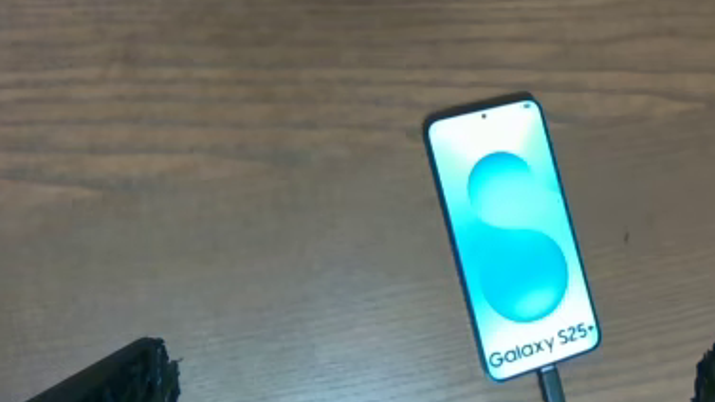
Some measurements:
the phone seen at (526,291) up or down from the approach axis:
down
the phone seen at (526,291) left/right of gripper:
right
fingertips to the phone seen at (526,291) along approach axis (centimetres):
22.3
